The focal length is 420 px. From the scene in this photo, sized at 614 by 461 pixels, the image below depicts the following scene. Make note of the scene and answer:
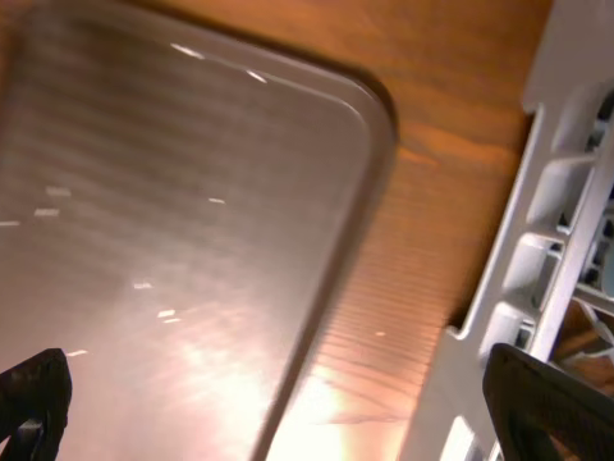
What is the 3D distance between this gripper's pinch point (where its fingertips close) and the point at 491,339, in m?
0.183

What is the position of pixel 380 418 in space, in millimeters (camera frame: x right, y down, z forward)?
(54, 139, 312)

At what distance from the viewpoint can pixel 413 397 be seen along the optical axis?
309mm

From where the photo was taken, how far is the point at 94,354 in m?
0.321

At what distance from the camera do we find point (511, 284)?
236 millimetres

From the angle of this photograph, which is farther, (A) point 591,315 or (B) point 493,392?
(A) point 591,315

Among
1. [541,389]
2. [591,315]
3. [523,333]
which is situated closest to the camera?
[541,389]

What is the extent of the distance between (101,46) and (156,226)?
5.54 inches

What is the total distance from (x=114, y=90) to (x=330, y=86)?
0.530ft

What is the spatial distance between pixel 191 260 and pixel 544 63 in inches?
10.63

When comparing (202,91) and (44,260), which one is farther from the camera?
(44,260)

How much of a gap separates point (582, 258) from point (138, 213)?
0.276 m

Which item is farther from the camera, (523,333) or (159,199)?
(159,199)

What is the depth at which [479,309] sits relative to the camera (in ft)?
0.856

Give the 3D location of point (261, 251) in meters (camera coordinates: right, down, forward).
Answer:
(-0.034, 0.015, 0.304)

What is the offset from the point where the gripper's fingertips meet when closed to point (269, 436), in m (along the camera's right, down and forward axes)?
(-0.021, 0.123, 0.222)

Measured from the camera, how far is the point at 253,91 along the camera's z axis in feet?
0.963

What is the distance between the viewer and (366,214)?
0.975ft

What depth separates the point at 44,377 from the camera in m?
0.082

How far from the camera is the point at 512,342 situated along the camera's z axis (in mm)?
230

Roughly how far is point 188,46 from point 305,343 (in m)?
0.232

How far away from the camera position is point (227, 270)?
30.7cm

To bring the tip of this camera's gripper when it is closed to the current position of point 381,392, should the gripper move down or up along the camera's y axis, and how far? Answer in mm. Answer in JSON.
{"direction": "down", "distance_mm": 85}

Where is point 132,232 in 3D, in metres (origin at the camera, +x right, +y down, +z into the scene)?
(-0.134, 0.001, 0.309)

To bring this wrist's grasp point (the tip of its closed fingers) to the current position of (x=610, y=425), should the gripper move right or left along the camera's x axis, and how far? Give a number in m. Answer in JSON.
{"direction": "right", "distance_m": 0.052}

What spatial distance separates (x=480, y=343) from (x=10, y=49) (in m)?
0.392

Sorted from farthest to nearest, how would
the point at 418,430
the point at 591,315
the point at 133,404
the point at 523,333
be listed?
1. the point at 133,404
2. the point at 418,430
3. the point at 591,315
4. the point at 523,333
